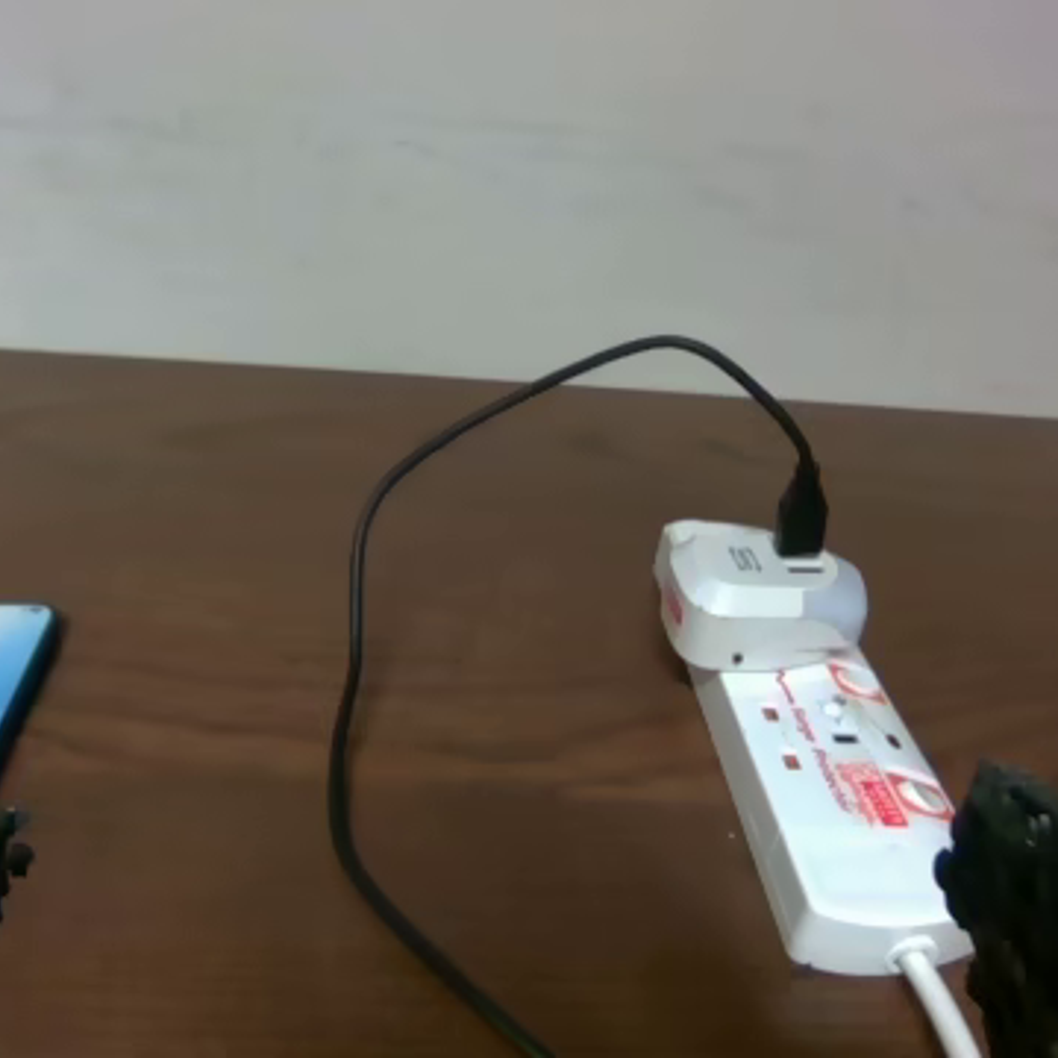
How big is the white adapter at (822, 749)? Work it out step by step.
True size ≈ 15.3 cm
Opposite edges: (738, 527), (904, 967)
Size in pixels = √((904 − 738)² + (967 − 527)²) = 470 px
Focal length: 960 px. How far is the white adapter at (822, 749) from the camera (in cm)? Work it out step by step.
Depth = focal length × true size ÷ size in pixels = 960 × 15.3 ÷ 470 = 31.3 cm
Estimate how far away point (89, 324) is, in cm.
59.1
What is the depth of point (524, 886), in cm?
29.1
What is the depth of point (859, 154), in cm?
54.3
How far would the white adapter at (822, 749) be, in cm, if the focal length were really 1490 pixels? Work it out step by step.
Depth = focal length × true size ÷ size in pixels = 1490 × 15.3 ÷ 470 = 48.5 cm
